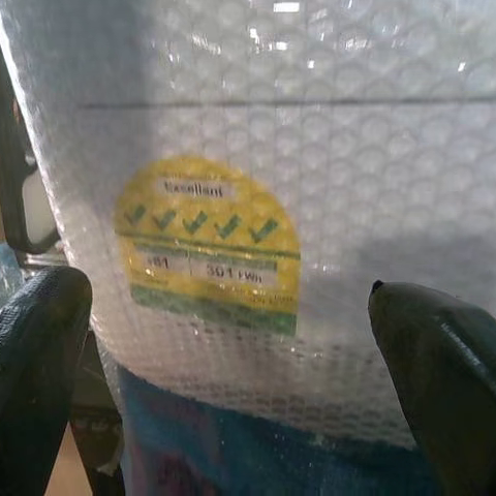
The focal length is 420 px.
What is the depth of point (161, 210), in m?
0.165
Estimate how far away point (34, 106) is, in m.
0.164
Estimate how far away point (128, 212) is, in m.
0.172
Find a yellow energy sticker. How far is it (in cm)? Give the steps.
Location: (208, 242)
Edge pixels: (115, 221), (300, 255)
Size in pixels = √((300 − 115)² + (255 − 221)²) = 188 px
Real size ≈ 7.6 cm
Depth = focal length × real size / size in pixels = 420 × 7.6 / 188 = 17.0 cm
